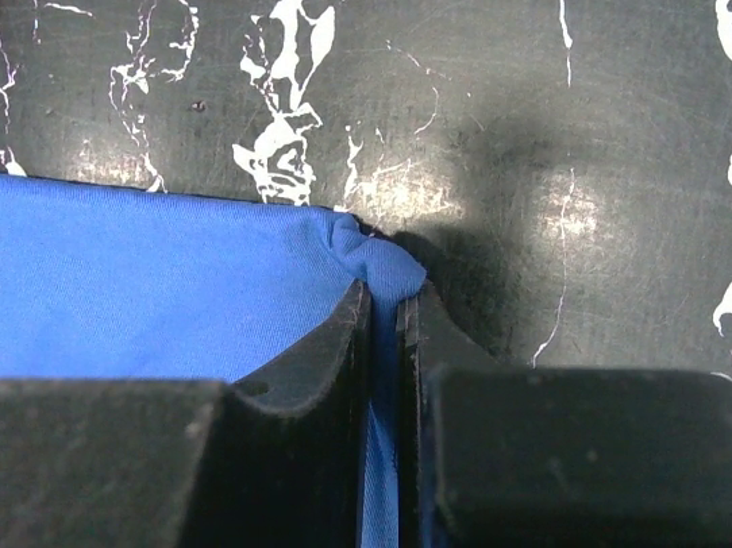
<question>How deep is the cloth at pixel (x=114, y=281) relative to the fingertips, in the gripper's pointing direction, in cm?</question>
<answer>1.2 centimeters</answer>
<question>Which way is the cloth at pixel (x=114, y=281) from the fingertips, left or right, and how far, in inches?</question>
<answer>left by 3.4 inches</answer>
